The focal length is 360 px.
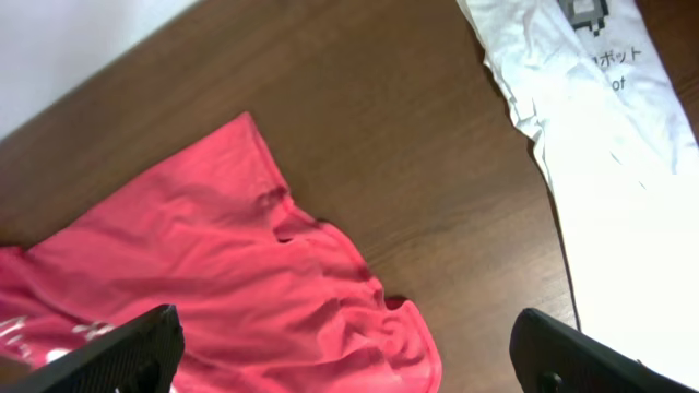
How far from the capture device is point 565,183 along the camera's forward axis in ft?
1.286

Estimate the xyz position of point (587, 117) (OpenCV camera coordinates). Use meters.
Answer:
(0.263, -0.086, 0.384)

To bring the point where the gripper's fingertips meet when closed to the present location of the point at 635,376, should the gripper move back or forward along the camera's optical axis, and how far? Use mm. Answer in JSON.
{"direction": "back", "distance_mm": 35}

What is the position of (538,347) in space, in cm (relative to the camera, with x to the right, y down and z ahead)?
(4.5, 3.6, 8.2)

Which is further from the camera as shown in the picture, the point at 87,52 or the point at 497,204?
the point at 87,52

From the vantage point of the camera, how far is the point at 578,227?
1.279ft

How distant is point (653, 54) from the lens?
0.379 m

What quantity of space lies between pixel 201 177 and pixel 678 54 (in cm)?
57.1

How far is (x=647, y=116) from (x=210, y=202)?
0.520m

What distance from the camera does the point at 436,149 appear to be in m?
0.421

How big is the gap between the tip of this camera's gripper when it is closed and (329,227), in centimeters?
34.4

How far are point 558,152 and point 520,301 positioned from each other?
17.5cm

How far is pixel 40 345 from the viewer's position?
46.8 cm

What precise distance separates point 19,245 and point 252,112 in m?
0.411

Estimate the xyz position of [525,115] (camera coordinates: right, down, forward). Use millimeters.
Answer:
(202, -91, 396)

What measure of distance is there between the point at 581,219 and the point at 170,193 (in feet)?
1.659

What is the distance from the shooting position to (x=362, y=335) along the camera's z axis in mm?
430

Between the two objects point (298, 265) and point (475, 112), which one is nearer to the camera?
point (475, 112)

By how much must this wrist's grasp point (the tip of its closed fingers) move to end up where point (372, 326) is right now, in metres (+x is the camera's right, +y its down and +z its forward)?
(0.032, 0.124, 0.334)

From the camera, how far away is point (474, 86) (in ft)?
1.357

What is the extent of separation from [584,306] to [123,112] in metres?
0.632

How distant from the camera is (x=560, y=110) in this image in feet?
1.270

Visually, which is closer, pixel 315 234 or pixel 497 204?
pixel 497 204

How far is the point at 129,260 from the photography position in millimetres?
483

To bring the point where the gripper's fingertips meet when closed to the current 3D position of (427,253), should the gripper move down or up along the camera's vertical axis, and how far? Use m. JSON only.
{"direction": "down", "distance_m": 0.034}
